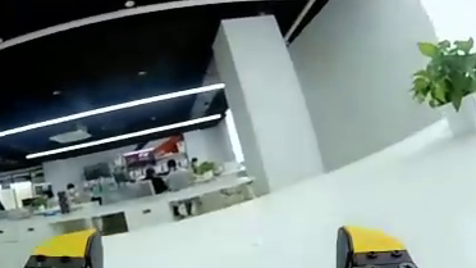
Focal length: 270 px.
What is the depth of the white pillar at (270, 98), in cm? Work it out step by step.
Actual size: about 91.0 cm
Endpoints: (232, 110), (301, 90)
Size in pixels = sqrt((301 - 232)^2 + (110 - 90)^2) = 72 px
Distance from the camera = focal length * actual size / size in pixels = 270 * 91.0 / 72 = 341.2 cm
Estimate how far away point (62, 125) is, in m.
4.66
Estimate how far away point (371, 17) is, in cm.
263.7
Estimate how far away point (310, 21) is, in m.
3.80
